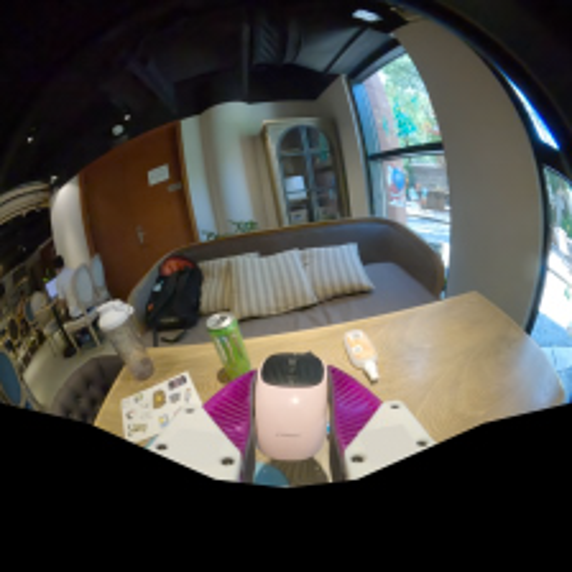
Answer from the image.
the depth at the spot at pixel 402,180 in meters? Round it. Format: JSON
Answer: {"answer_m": 1.7}
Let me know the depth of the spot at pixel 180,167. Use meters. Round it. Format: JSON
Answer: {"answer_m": 2.5}
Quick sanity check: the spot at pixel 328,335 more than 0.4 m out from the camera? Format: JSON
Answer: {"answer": true}
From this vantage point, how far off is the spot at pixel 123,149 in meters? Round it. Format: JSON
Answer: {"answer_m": 2.1}
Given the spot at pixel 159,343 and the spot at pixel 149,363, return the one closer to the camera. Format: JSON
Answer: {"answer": "spot at pixel 149,363"}
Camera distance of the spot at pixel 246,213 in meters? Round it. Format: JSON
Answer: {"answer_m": 2.7}
